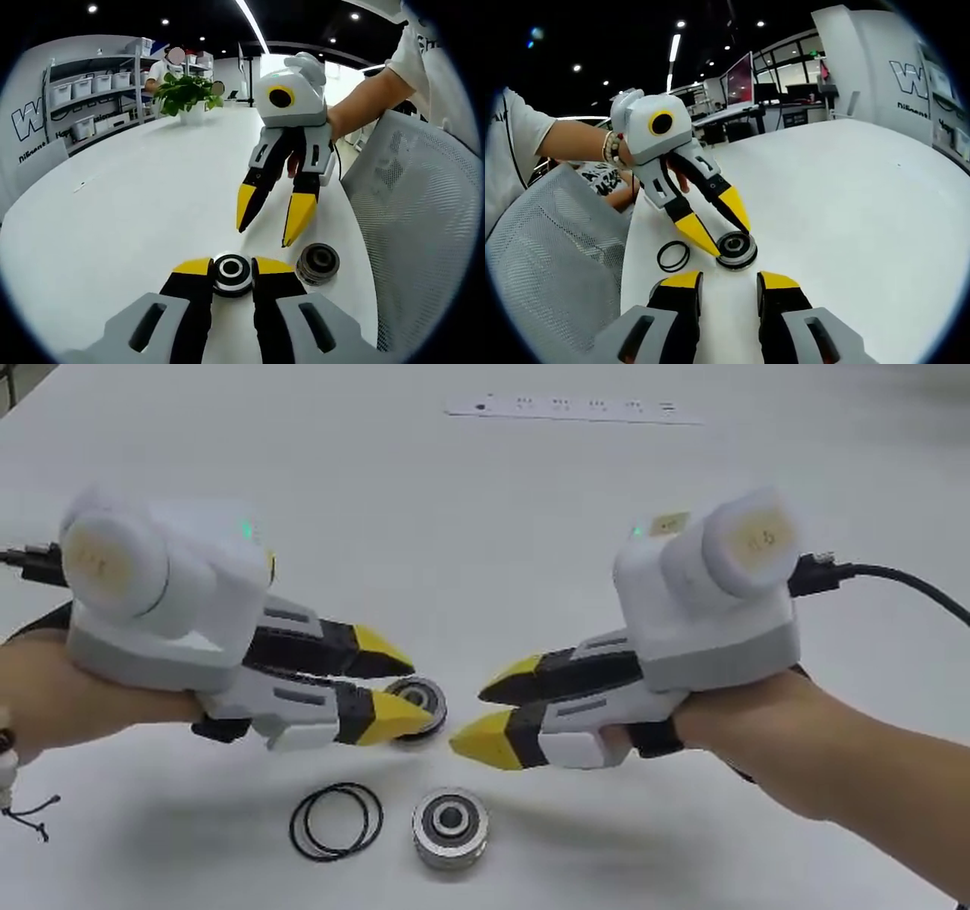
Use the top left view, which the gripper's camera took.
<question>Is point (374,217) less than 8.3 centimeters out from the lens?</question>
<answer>No</answer>
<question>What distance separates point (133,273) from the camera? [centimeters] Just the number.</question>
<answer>12</answer>
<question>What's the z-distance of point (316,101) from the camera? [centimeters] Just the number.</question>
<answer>13</answer>
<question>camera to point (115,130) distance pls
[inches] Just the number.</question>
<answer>70</answer>
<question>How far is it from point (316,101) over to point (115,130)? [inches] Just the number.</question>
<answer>105</answer>
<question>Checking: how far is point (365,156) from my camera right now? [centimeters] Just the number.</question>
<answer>25</answer>
